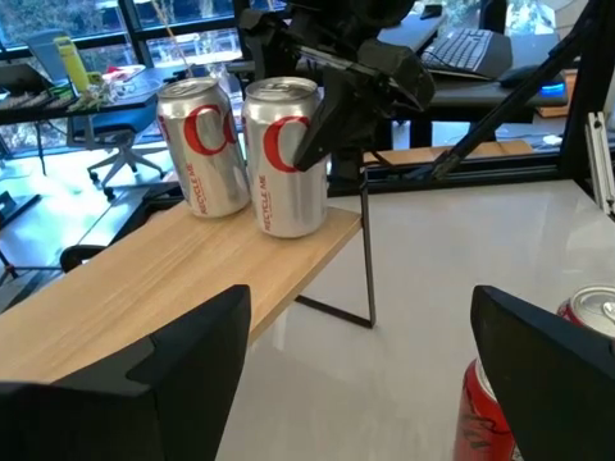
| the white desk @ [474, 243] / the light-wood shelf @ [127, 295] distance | 44 centimeters |
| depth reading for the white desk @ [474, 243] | 57 centimeters |
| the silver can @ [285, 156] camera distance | 31 centimeters |
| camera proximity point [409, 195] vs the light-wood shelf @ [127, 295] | The light-wood shelf @ [127, 295] |
